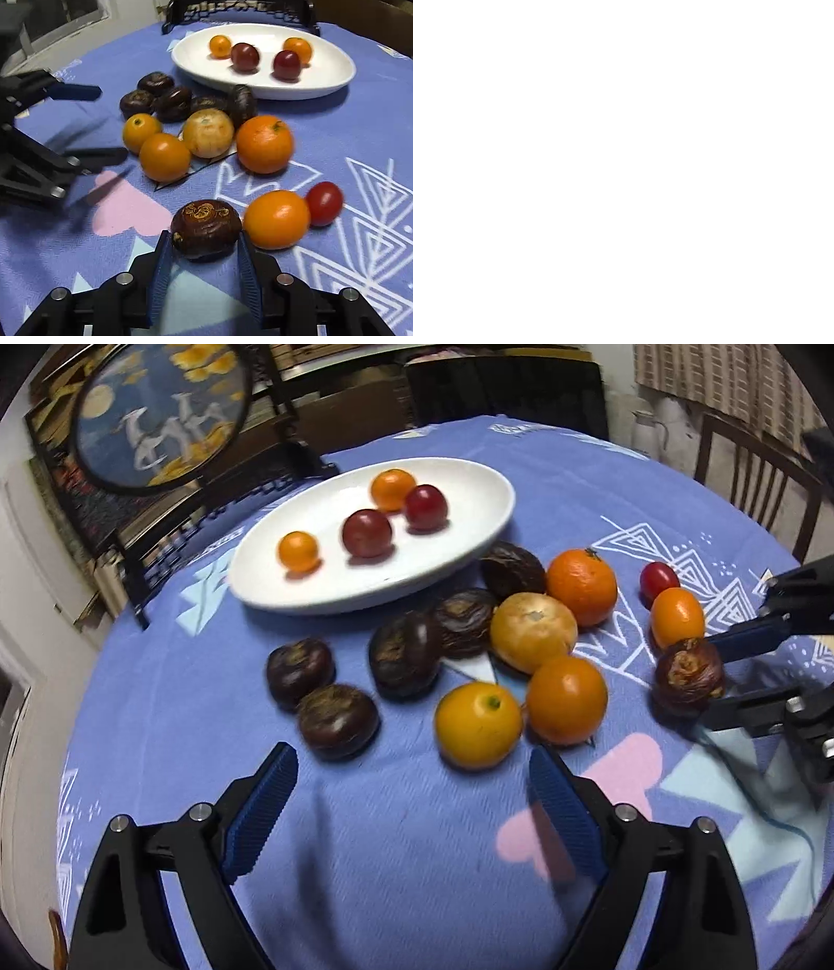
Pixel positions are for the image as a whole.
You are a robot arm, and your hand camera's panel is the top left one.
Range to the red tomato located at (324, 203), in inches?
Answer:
I'd say 4.9 inches.
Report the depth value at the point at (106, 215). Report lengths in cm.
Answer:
Approximately 15.7 centimetres.
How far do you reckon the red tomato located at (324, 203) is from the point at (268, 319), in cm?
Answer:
They're about 8.7 centimetres apart.
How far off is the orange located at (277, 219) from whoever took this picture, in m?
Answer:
The depth is 0.114 metres.
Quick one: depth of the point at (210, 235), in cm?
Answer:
I'd say 11.3 centimetres.
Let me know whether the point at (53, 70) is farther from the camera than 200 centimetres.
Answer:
No.
